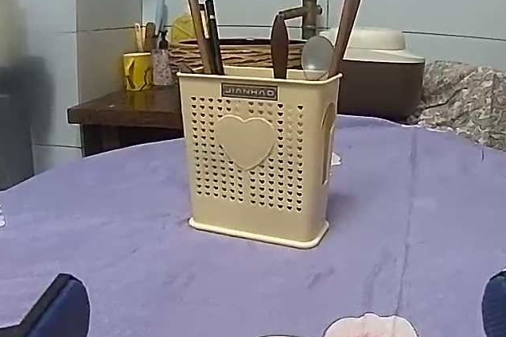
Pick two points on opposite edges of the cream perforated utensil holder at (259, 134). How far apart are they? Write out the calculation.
Physical size ≈ 13.6 cm
Opposite edges: (186, 150), (330, 162)
Size in pixels = √((330 − 186)² + (162 − 150)²) = 144 px
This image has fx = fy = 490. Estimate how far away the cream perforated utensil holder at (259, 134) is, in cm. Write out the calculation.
Distance = focal length × physical size / size in pixels = 490 × 13.6 / 144 = 46.3 cm
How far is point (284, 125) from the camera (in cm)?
41.9
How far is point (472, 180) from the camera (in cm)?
60.7
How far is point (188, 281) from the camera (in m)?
0.381
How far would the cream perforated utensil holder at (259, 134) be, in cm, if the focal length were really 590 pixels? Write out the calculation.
Distance = focal length × physical size / size in pixels = 590 × 13.6 / 144 = 55.7 cm
